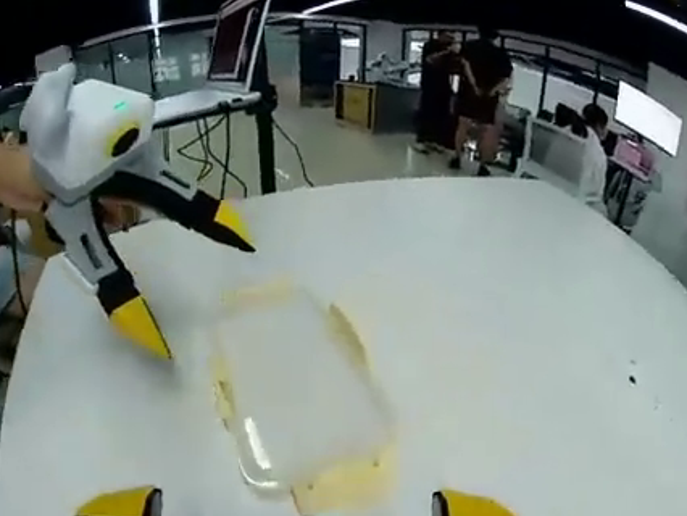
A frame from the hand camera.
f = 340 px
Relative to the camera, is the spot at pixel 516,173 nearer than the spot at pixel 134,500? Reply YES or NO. NO.
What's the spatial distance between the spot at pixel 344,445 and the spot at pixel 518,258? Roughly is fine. 37 centimeters.
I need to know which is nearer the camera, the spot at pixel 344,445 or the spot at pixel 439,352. The spot at pixel 344,445.
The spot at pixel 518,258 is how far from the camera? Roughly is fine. 44 centimeters.
